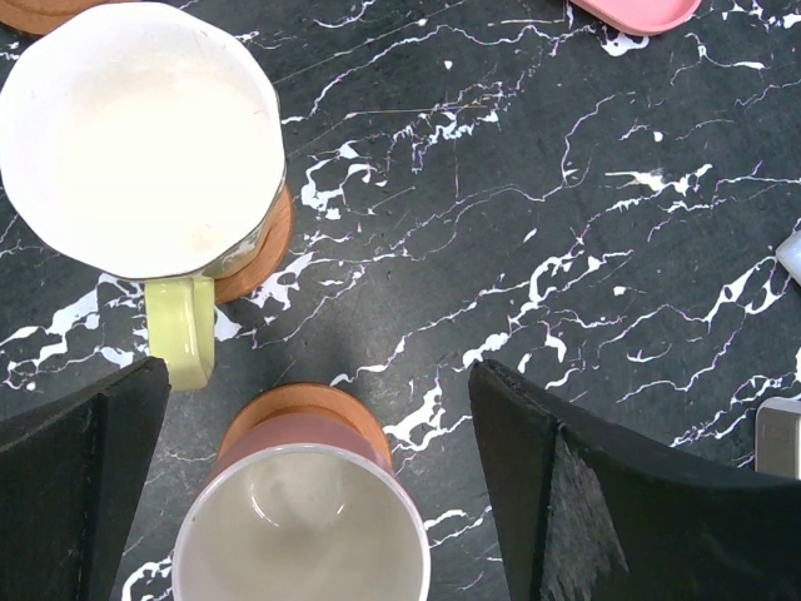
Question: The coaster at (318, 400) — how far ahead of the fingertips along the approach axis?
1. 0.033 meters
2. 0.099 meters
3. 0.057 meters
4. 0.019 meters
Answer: 3.

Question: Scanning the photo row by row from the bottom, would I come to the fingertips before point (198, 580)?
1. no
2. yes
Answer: 1.

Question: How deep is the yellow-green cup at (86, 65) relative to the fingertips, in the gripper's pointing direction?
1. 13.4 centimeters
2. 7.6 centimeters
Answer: 2.

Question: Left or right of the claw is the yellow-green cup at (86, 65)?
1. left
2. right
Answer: 1.

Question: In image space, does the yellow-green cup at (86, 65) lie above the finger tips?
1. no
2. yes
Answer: 2.

